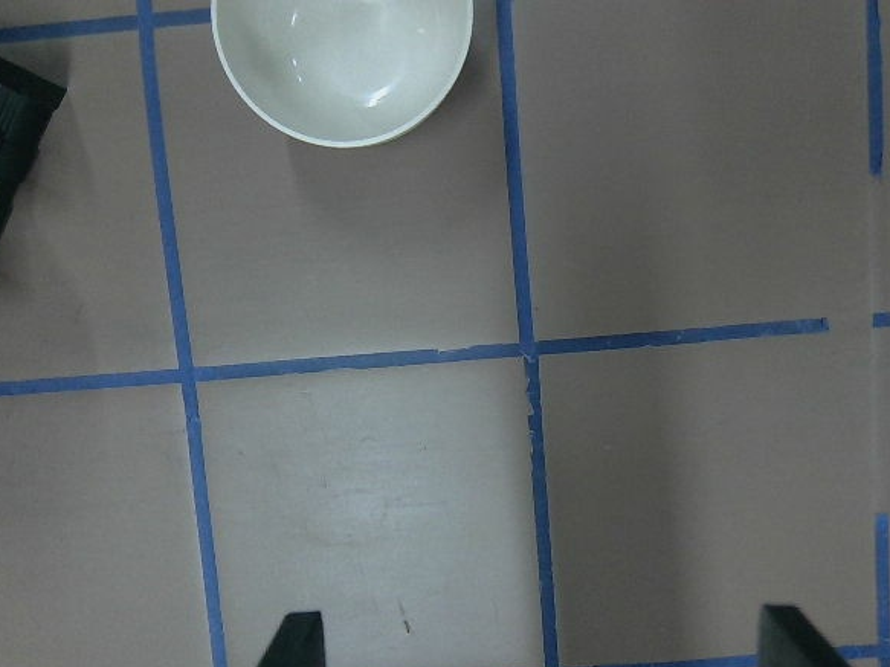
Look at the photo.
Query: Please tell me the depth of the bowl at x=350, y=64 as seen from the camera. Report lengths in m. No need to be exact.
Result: 0.47 m
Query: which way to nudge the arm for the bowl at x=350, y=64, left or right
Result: Left
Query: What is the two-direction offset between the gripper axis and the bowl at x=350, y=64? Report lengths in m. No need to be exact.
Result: 0.10 m left, 0.22 m up
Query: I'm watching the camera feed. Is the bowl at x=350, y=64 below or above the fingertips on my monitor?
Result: Above
